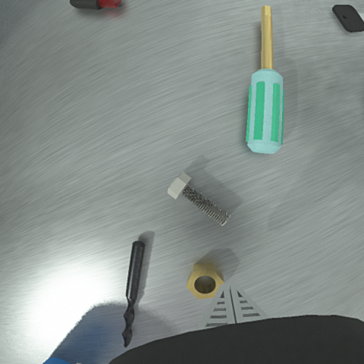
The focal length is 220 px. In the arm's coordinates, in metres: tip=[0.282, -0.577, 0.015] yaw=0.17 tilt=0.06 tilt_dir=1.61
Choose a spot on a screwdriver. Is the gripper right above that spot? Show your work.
Screwdriver: at (265, 97)
Where the gripper would land: (224, 267)
Gap right in the picture ≈ 0.021 m
Gap up in the picture ≈ 0.096 m
Picture right, in the arm's axes = (cos(yaw), sin(yaw)) = (cos(0.17), sin(0.17)) = (0.986, 0.169)
Picture up, in the arm's axes = (-sin(yaw), cos(yaw)) = (-0.169, 0.986)
Move = gap right × picture right + gap up × picture up = 0.021 × (0.986, 0.169) + 0.096 × (-0.169, 0.986) = (0.004, 0.098) m
Goal = tip + move = (0.282, -0.577) + (0.004, 0.098) = (0.286, -0.479) m
Length of the move = √(0.004² + 0.098²) = 0.098 m
Lined up (within 0.02 m)? 0.098 ≥ 0.02, so no
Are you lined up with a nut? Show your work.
Nut: at (203, 289)
Where the gripper would land: (224, 267)
Gap right in the picture ≈ -0.013 m
Gap up in the picture ≈ -0.012 m
Picture right, in the arm's axes = (cos(yaw), sin(yaw)) = (cos(0.17), sin(0.17)) = (0.986, 0.169)
Picture up, in the arm's axes = (-sin(yaw), cos(yaw)) = (-0.169, 0.986)
Move = gap right × picture right + gap up × picture up = -0.013 × (0.986, 0.169) + (-0.012) × (-0.169, 0.986) = (-0.011, -0.014) m
Goal = tip + move = (0.282, -0.577) + (-0.011, -0.014) = (0.271, -0.591) m
Length of the move = √((-0.011)² + (-0.014)²) = 0.018 m
Lined up (within 0.02 m)? 0.018 < 0.02, so yes
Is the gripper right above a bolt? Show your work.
Bolt: at (200, 200)
Where the gripper would land: (224, 267)
Gap right in the picture ≈ -0.014 m
Gap up in the picture ≈ 0.043 m
Picture right, in the arm's axes = (cos(yaw), sin(yaw)) = (cos(0.17), sin(0.17)) = (0.986, 0.169)
Picture up, in the arm's axes = (-sin(yaw), cos(yaw)) = (-0.169, 0.986)
Move = gap right × picture right + gap up × picture up = -0.014 × (0.986, 0.169) + 0.043 × (-0.169, 0.986) = (-0.021, 0.040) m
Goal = tip + move = (0.282, -0.577) + (-0.021, 0.040) = (0.261, -0.537) m
Length of the move = √((-0.021)² + 0.040²) = 0.045 m
Lined up (within 0.02 m)? 0.045 ≥ 0.02, so no
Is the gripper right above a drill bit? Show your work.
Drill bit: at (132, 287)
Where the gripper would land: (224, 267)
Gap right in the picture ≈ -0.056 m
Gap up in the picture ≈ -0.012 m
Picture right, in the arm's axes = (cos(yaw), sin(yaw)) = (cos(0.17), sin(0.17)) = (0.986, 0.169)
Picture up, in the arm's axes = (-sin(yaw), cos(yaw)) = (-0.169, 0.986)
Move = gap right × picture right + gap up × picture up = -0.056 × (0.986, 0.169) + (-0.012) × (-0.169, 0.986) = (-0.053, -0.021) m
Goal = tip + move = (0.282, -0.577) + (-0.053, -0.021) = (0.229, -0.598) m
Length of the move = √((-0.053)² + (-0.021)²) = 0.057 m
Lined up (within 0.02 m)? 0.057 ≥ 0.02, so no
